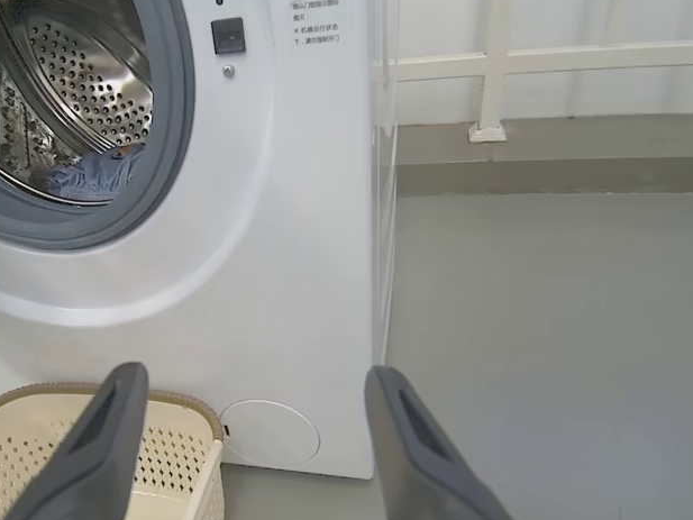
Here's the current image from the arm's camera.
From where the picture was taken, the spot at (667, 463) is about 564mm away.
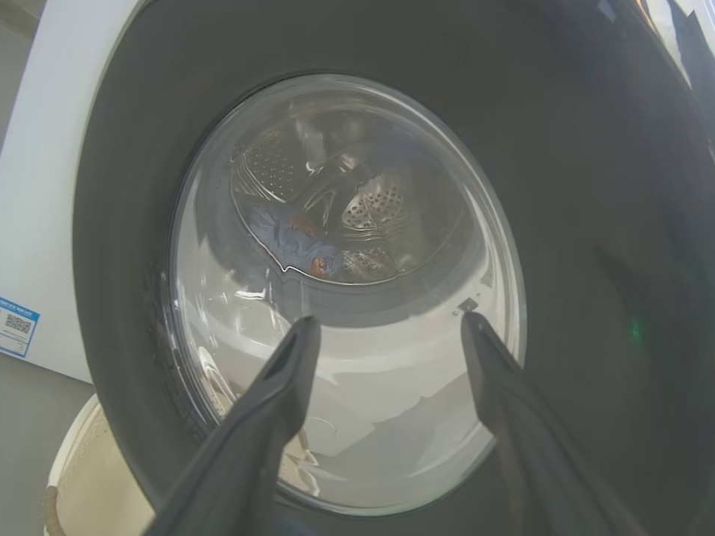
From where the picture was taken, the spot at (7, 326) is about 440mm away.
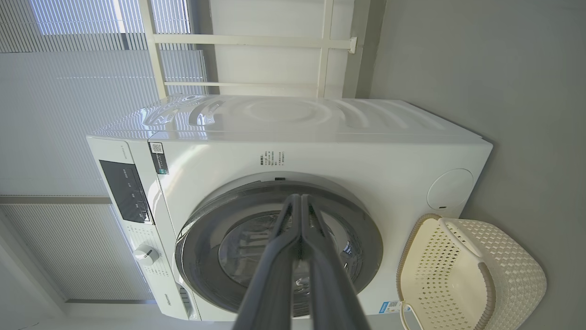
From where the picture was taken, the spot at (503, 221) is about 409mm away.
